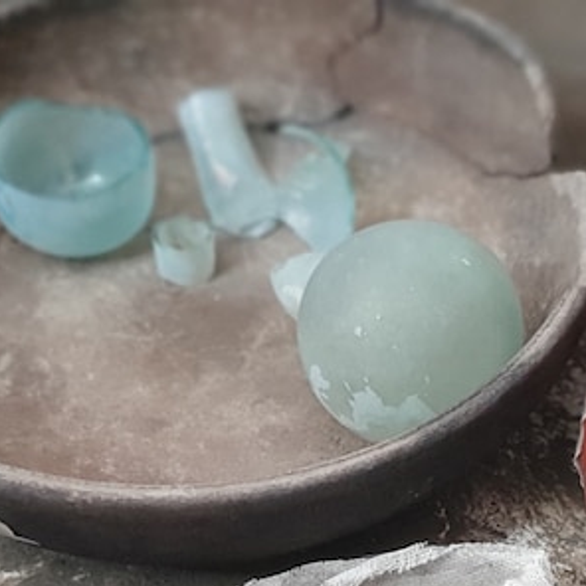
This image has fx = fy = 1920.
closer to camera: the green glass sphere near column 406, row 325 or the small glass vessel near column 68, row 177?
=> the green glass sphere
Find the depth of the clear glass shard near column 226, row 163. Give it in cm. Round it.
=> 75cm
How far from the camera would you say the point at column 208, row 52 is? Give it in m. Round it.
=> 0.79m
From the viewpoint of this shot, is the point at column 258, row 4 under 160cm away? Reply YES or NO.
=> YES
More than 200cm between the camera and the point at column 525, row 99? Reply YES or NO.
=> NO
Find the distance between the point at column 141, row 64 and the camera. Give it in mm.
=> 781mm
